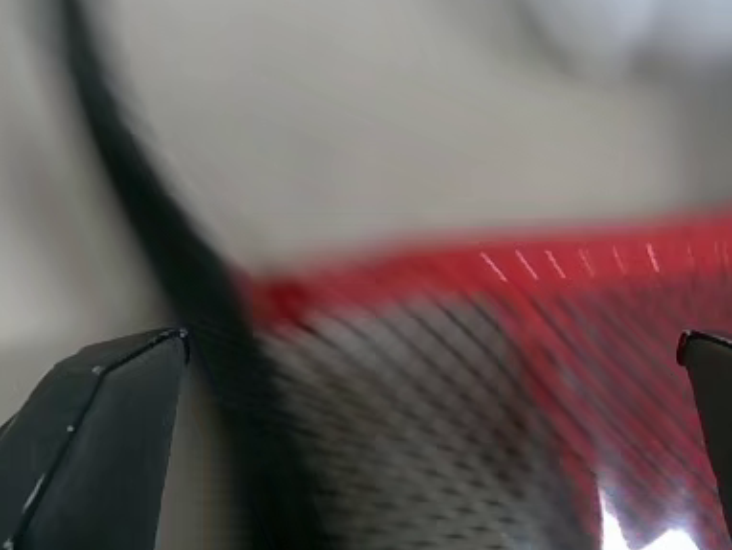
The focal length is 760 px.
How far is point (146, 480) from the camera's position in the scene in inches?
3.29

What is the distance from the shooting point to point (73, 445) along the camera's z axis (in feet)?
0.220

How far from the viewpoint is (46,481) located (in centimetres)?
6.3

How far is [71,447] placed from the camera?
6.7cm

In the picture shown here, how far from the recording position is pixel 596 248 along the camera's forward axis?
0.128 meters
